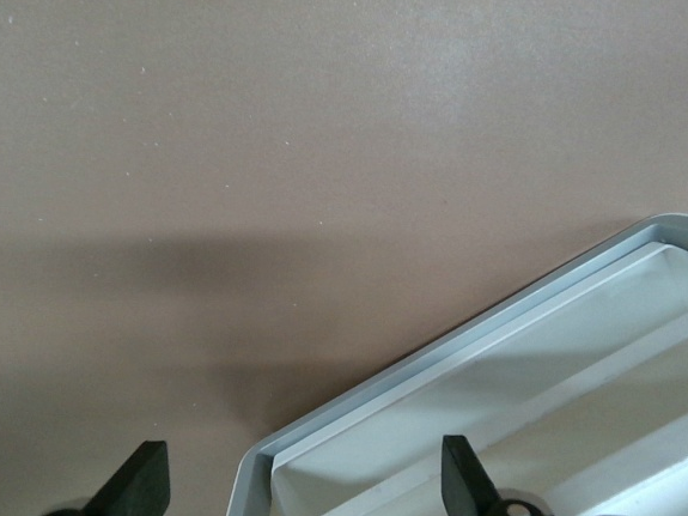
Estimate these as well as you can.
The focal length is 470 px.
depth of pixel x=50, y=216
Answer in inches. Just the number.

10

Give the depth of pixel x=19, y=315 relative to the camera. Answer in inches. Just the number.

10

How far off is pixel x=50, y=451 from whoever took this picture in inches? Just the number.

11

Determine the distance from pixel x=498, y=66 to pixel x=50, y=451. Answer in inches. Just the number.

14

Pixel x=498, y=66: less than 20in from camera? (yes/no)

yes

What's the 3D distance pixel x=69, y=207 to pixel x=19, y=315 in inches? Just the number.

3

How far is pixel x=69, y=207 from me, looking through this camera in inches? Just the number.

10

